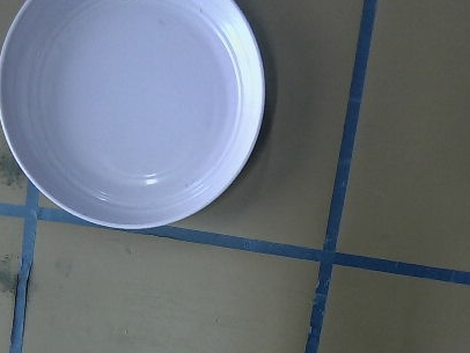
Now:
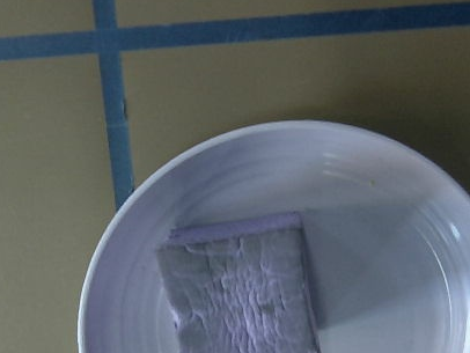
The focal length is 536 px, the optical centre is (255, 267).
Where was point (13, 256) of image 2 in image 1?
out of view
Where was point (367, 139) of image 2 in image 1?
out of view
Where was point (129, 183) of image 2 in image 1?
out of view
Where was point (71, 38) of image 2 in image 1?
out of view
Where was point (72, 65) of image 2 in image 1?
out of view
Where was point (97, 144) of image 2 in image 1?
out of view
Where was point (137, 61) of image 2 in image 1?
out of view
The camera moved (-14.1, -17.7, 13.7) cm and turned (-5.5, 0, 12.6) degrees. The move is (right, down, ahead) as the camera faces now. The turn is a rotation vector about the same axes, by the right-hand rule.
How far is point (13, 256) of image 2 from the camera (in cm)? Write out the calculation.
In image 1: out of view, so can't triangulate
Estimated depth ≈ 26.5 cm
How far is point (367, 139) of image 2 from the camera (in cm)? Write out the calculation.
In image 1: out of view, so can't triangulate
Estimated depth ≈ 22.9 cm
